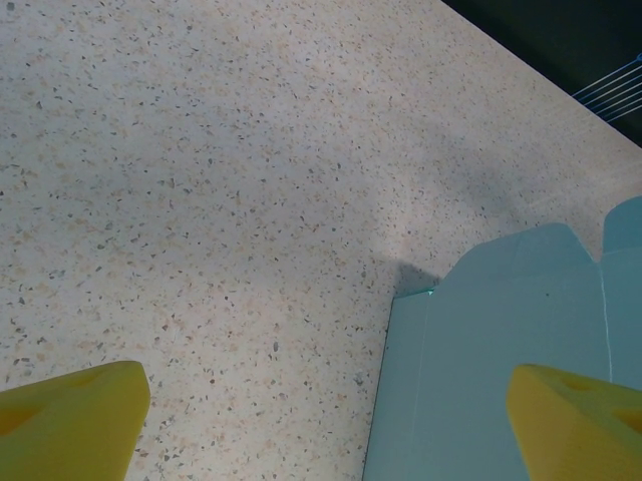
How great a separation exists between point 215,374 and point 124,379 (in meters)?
0.134

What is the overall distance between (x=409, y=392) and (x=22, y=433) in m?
0.206

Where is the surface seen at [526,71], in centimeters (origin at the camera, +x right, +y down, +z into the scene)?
(27.6, -22.7, 52.0)

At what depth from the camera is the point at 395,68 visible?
36.8 cm

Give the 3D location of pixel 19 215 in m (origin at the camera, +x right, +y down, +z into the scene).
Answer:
(-0.143, -0.011, 0.183)

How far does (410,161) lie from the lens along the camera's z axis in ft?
1.125

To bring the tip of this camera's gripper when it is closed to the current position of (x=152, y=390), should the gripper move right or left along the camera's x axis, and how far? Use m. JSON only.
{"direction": "left", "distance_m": 0.085}

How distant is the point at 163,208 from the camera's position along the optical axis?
0.219 metres

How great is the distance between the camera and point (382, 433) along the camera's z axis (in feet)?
0.787

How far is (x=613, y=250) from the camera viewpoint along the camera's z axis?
160 millimetres

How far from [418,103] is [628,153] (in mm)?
506

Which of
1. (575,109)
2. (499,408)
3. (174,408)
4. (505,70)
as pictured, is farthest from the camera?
(575,109)

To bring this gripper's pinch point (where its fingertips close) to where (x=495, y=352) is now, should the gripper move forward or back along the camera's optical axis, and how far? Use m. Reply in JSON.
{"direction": "forward", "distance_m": 0.093}

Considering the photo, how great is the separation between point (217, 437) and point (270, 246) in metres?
0.112

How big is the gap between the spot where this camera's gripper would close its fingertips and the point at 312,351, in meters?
0.156

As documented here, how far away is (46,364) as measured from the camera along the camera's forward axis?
0.569ft

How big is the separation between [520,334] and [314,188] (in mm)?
161

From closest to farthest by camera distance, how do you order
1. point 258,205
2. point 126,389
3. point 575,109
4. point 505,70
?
point 126,389 < point 258,205 < point 505,70 < point 575,109

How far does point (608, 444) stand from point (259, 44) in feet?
0.989

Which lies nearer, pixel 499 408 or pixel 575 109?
pixel 499 408

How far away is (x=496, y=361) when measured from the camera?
0.183 meters

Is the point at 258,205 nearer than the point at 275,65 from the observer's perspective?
Yes

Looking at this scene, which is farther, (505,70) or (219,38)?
(505,70)

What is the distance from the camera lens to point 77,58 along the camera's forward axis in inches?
8.50

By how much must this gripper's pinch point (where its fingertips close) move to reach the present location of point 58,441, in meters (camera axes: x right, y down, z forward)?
(-0.045, 0.000, -0.028)

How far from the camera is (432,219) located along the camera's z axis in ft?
1.109

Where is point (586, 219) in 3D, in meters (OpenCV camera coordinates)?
(0.342, -0.026, 0.498)
